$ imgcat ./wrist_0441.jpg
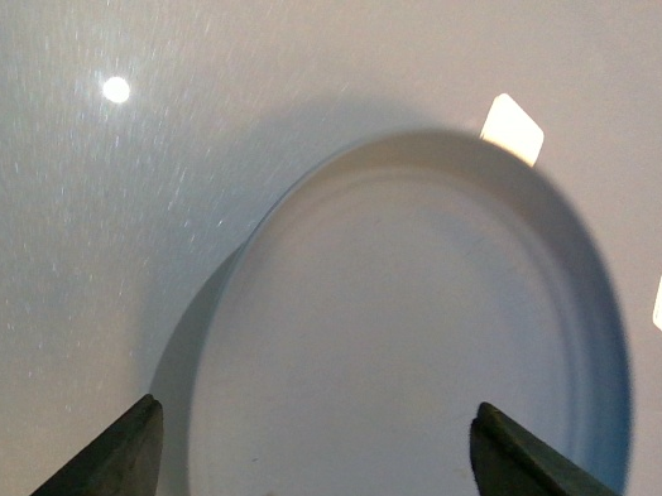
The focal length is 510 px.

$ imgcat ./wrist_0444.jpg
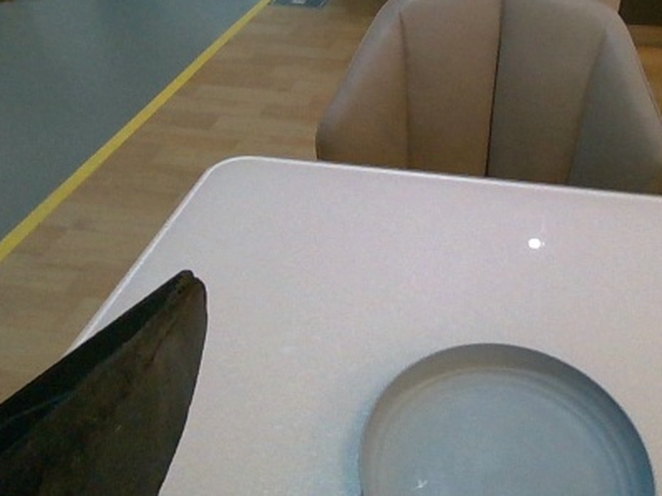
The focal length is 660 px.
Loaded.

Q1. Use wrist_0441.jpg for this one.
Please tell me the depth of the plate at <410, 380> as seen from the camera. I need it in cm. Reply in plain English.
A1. Around 18.7 centimetres.

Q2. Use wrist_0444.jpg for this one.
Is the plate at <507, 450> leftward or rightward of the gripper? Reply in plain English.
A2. Right for the plate at <507, 450>.

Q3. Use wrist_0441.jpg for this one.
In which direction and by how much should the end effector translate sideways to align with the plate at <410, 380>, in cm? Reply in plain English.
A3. About 4.3 centimetres to the right.

